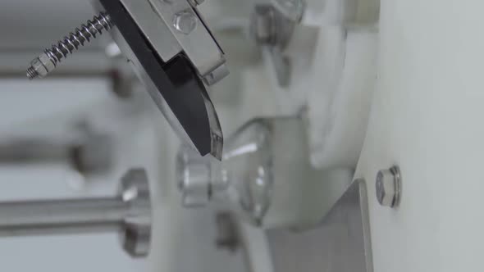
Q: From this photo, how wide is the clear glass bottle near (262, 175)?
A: 42 millimeters
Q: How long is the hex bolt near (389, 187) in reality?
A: 11 millimeters
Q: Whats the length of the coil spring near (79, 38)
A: 23 millimeters
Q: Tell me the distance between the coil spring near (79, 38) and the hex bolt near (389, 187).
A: 107 millimeters
